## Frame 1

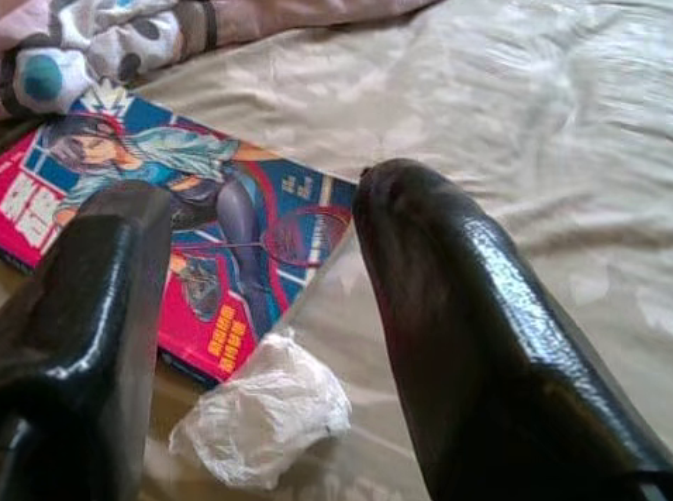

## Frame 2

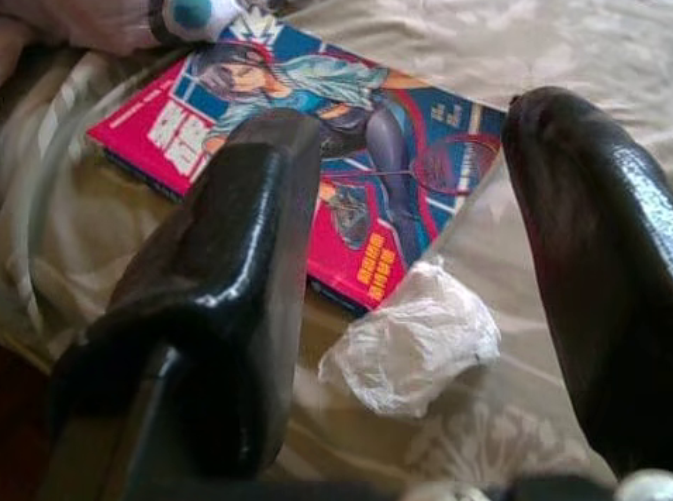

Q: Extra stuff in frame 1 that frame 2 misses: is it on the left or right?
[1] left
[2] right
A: 2
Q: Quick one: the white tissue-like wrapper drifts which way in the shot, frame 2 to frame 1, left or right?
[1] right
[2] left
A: 2
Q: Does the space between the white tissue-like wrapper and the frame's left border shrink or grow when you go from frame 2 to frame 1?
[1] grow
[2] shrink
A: 2
